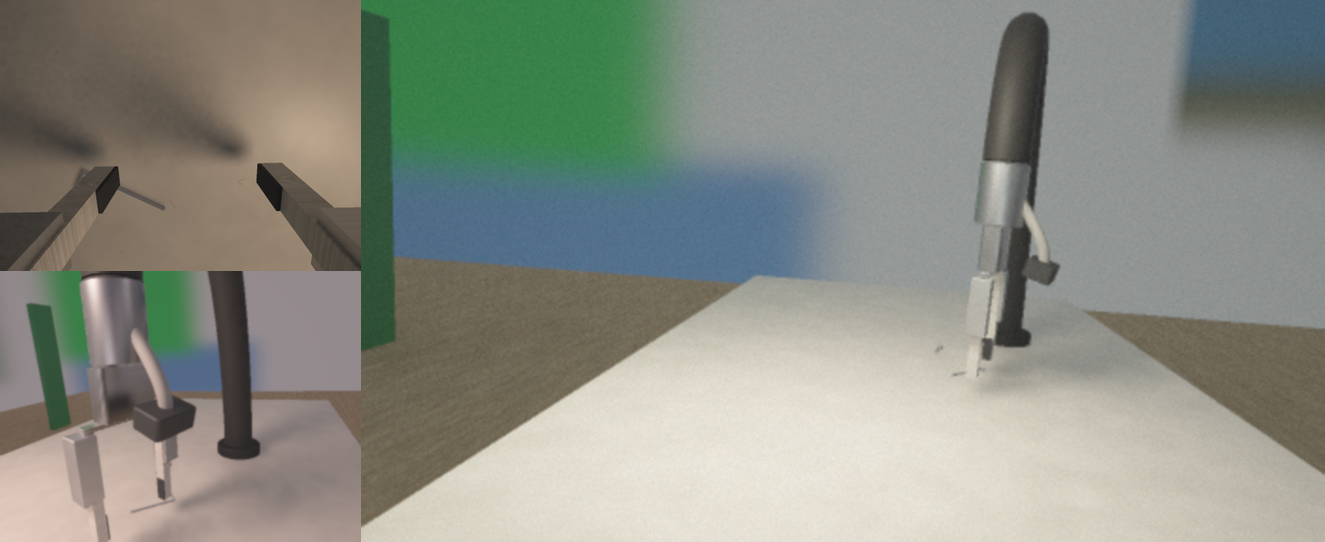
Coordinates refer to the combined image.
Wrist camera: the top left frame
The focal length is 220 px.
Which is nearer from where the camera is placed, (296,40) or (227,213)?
(296,40)

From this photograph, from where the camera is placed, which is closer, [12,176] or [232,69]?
[232,69]

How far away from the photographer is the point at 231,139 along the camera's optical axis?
151 mm

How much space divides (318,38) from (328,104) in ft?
0.141

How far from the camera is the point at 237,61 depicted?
13.6 cm

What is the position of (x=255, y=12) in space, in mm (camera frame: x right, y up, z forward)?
(45, 73, 128)

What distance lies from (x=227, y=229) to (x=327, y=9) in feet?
0.533

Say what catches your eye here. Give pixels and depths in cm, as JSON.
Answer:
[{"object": "hex key", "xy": [128, 192], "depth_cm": 16.1}]

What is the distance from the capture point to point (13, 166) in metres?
0.160

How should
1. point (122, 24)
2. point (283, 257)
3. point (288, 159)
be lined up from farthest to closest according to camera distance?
point (283, 257) → point (288, 159) → point (122, 24)

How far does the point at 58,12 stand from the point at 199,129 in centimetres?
11.3

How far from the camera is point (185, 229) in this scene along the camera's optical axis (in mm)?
172

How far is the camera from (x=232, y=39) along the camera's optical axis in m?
0.133

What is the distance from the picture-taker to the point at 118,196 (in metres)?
0.166

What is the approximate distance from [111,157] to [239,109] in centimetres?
9.6

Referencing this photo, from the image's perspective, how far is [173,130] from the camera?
0.492 ft

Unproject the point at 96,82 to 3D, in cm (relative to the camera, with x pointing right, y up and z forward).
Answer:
(-5.5, 3.5, 14.2)

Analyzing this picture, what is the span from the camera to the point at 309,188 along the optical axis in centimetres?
9.9
